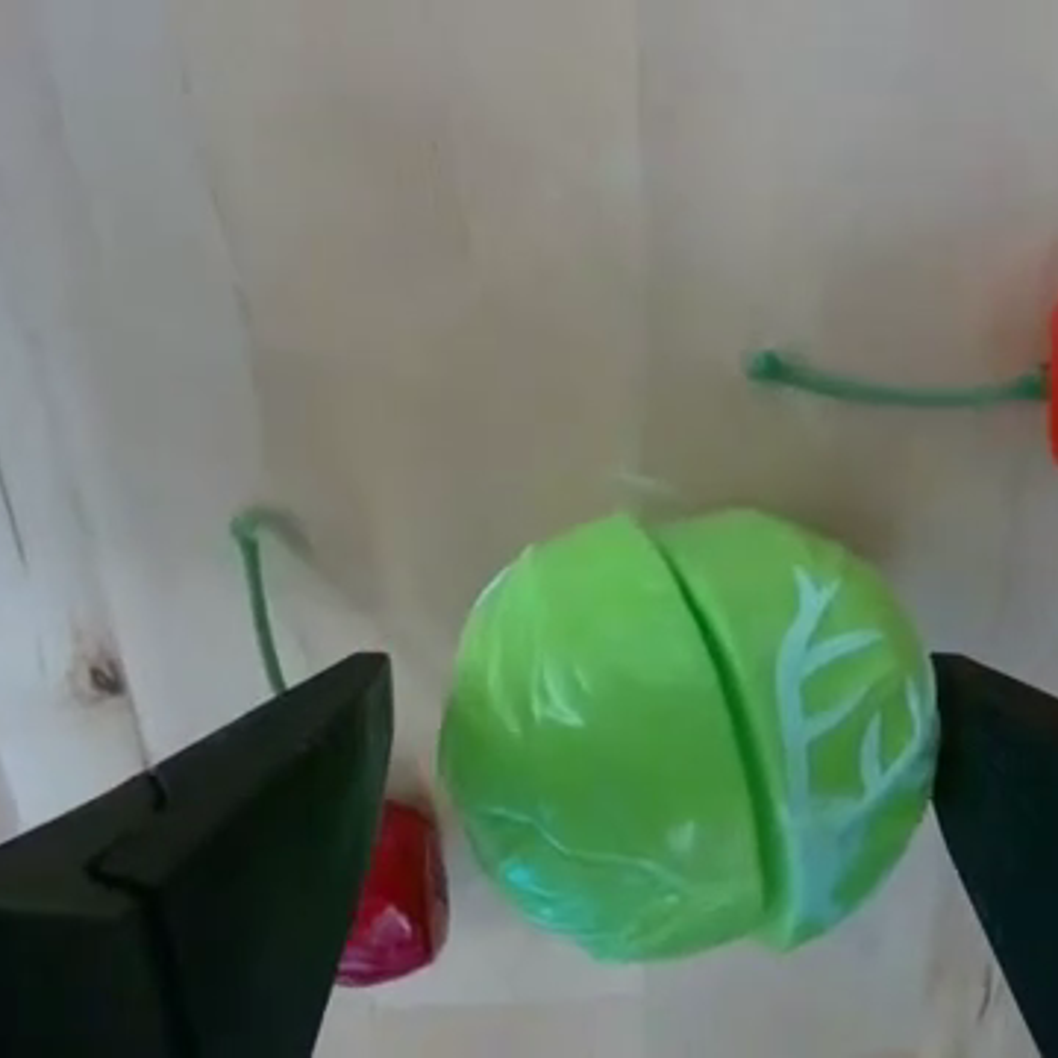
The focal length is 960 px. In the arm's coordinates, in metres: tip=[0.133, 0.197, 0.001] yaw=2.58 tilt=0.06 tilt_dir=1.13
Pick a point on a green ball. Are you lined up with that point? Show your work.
Green ball: pixel (692, 730)
Where the gripper would land: (677, 703)
Error right in the image: about 0.000 m
Error up in the image: about 0.008 m (measured in the arm's xy plane; from this camera angle, the point appears below the landing spot)
Image right, in the arm's axes = (cos(yaw), sin(yaw)) = (cos(2.58), sin(2.58)) = (-0.846, 0.533)
Image up, in the arm's axes = (-sin(yaw), cos(yaw)) = (-0.533, -0.846)
Move = error right * image right + error up * image up = 0.000 * (-0.846, 0.533) + 0.008 * (-0.533, -0.846) = (-0.004, -0.007) m
Goal = tip + move = (0.133, 0.197) + (-0.004, -0.007) = (0.129, 0.190) m
Length of the move = sqrt((-0.004)^2 + (-0.007)^2) = 0.008 m
Lined up (within 0.02 m)? 0.008 < 0.02, so yes
